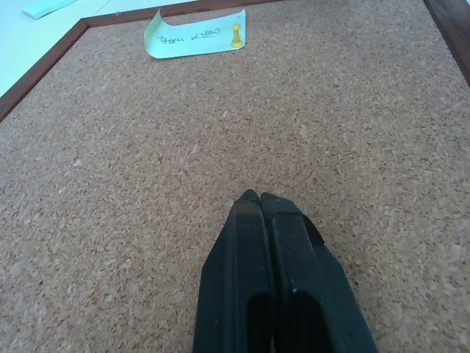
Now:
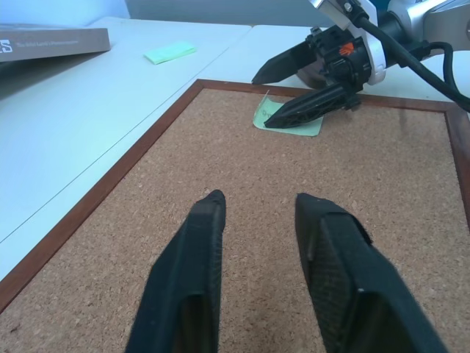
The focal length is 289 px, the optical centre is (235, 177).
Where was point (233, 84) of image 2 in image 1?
[128, 13]
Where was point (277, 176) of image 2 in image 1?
[184, 115]
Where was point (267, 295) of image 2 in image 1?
[164, 324]
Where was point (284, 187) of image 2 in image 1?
[194, 129]
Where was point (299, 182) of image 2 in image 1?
[216, 117]
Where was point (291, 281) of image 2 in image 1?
hidden
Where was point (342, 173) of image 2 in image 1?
[281, 89]
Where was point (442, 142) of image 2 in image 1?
[419, 16]
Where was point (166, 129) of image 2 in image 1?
[31, 90]
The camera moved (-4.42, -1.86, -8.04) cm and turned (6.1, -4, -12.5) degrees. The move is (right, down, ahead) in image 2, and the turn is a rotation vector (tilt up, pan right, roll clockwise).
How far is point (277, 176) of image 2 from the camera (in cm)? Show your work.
In image 1: (184, 115)
Lens distortion: small
Without the rotation = (184, 115) rotated by (-6.1, 4, 12.5) degrees = (216, 140)
Shift in x = 216 - 277 = -61 px
Pixels from centre = 216 - 235 = -19 px
Depth = (focal length * move right - pixels from centre * move ahead) / shift = (289 * (-4.42) - (-19) * (-8.04)) / (-61) = (-1277.38 - 152.76) / (-61) = -1430.14 / (-61) = 23.4 cm
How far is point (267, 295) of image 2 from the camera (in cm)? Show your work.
In image 1: (164, 324)
Lens distortion: small
Without the rotation = (164, 324) rotated by (-6.1, 4, 12.5) degrees = (147, 344)
Shift in x = 147 - 267 = -120 px
Pixels from centre = 147 - 235 = -88 px
Depth = (focal length * move right - pixels from centre * move ahead) / shift = (289 * (-4.42) - (-88) * (-8.04)) / (-120) = (-1277.38 - 707.52) / (-120) = -1984.9 / (-120) = 16.5 cm
